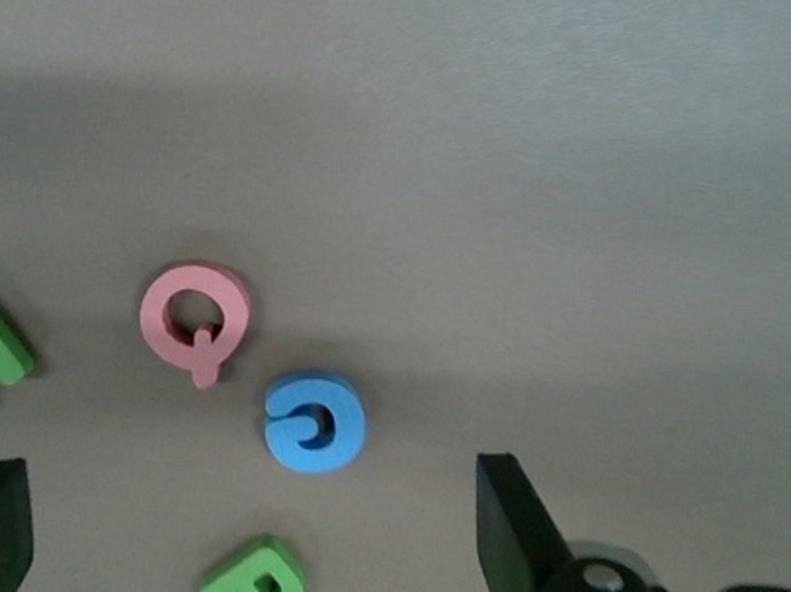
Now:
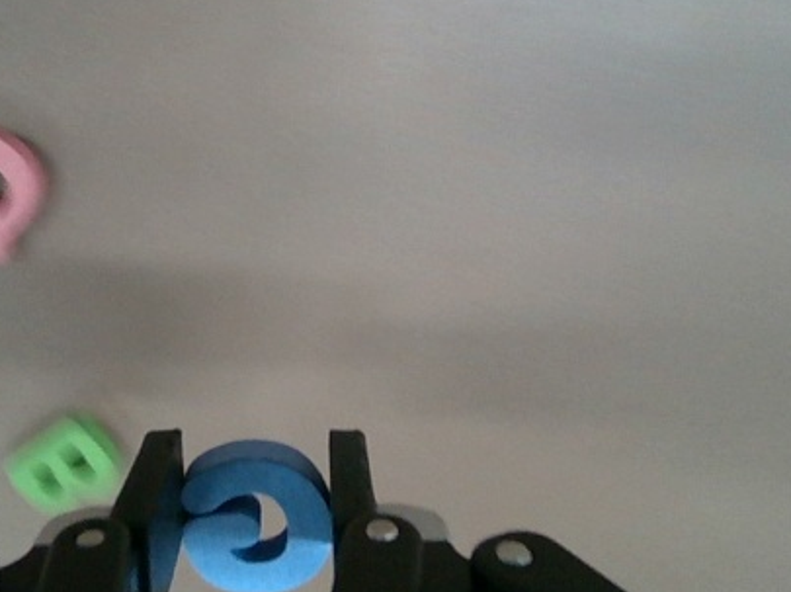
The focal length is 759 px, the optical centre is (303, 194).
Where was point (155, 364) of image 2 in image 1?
[344, 486]
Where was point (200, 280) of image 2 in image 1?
[391, 403]
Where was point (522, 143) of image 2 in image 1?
[700, 270]
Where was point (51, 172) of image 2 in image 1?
[255, 299]
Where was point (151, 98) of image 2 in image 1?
[354, 233]
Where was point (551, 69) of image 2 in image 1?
[727, 200]
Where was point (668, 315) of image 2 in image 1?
out of view
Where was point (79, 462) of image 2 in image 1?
[271, 586]
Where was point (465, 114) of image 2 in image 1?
[646, 243]
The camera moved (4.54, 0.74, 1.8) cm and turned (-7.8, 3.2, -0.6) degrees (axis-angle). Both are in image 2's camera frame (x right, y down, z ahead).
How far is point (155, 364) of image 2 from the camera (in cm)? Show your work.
Match in image 1: (344, 486)
Lens distortion: small
Corrected for the turn = (344, 486) rotated by (7.8, -3.2, 0.6) degrees = (298, 372)
Shift in x = 298 - 155 = 143 px
Pixels from centre = 298 - 303 = -5 px
Depth = (focal length × move right - pixels from centre × move ahead) / shift = (759 × 4.54 - (-5) × 1.8) / 143 = (3445.86 - (-9)) / 143 = 3454.86 / 143 = 24.2 cm
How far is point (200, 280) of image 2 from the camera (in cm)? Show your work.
Match in image 1: (391, 403)
Lens distortion: small
Corrected for the turn = (391, 403) rotated by (7.8, -3.2, 0.6) degrees = (345, 295)
Shift in x = 345 - 200 = 145 px
Pixels from centre = 345 - 303 = 42 px
Depth = (focal length × move right - pixels from centre × move ahead) / shift = (759 × 4.54 - 42 × 1.8) / 145 = (3445.86 - 75.6) / 145 = 3370.26 / 145 = 23.2 cm
